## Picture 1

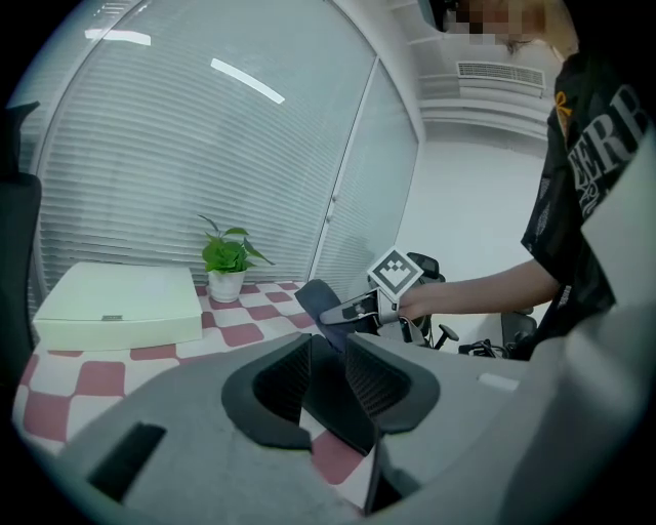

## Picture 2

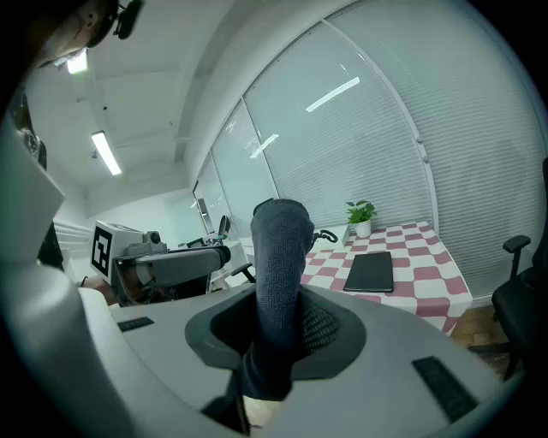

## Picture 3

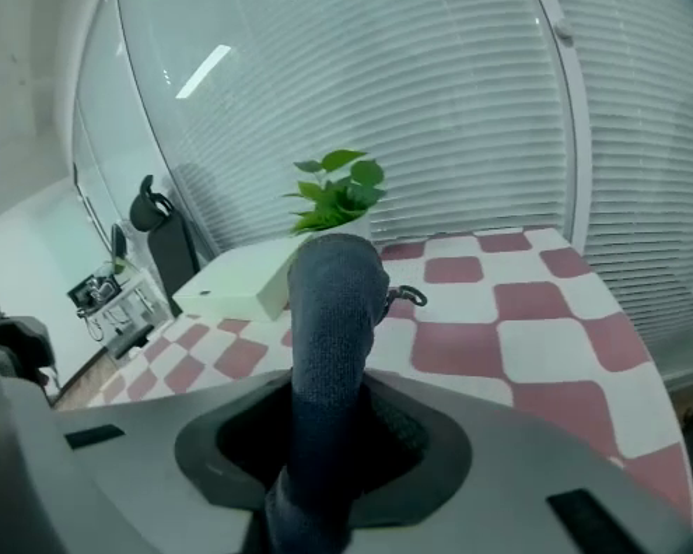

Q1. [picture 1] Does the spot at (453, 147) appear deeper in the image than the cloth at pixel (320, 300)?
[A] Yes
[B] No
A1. A

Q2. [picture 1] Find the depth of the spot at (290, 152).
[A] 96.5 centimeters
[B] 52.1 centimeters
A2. B

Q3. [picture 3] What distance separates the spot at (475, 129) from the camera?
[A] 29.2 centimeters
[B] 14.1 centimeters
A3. A

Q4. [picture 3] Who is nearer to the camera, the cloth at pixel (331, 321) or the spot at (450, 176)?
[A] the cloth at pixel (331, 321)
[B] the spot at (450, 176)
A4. A

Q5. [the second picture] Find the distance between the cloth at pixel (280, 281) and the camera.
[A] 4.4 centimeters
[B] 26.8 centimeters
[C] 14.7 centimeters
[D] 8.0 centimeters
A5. D

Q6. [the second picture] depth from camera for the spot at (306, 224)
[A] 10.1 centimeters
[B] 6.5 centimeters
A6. A

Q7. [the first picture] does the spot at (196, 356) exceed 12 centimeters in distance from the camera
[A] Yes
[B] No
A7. A

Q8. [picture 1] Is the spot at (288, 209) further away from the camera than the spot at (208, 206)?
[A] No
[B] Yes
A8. B

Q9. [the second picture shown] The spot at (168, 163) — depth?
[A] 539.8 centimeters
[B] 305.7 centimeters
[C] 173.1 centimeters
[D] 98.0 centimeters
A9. B

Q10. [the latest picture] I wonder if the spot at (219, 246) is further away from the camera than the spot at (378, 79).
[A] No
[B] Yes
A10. B

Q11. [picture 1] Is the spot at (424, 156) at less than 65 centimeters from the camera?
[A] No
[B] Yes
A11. A

